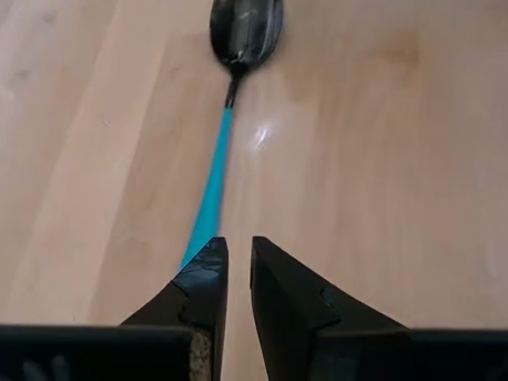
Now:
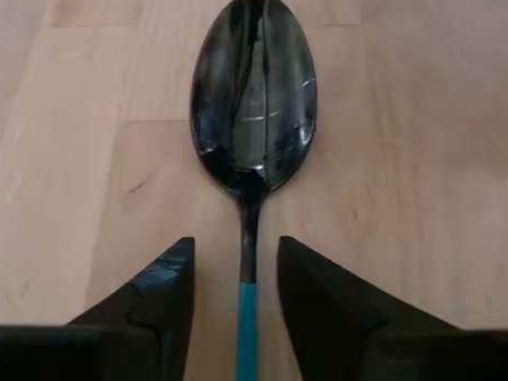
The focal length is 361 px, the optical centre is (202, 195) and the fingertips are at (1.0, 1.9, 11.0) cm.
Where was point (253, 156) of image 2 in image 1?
[239, 43]
